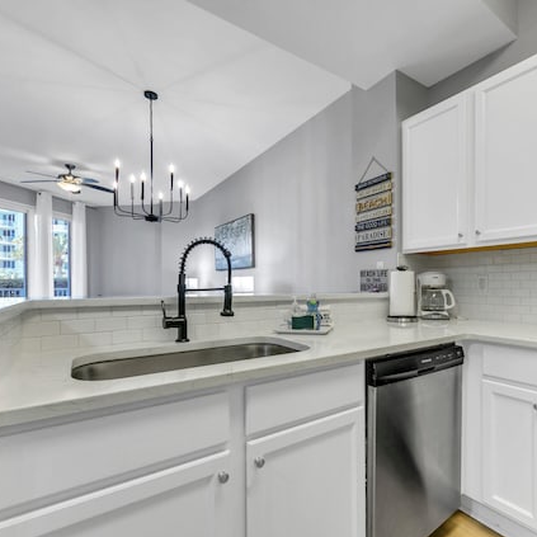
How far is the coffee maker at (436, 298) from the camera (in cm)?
212.1
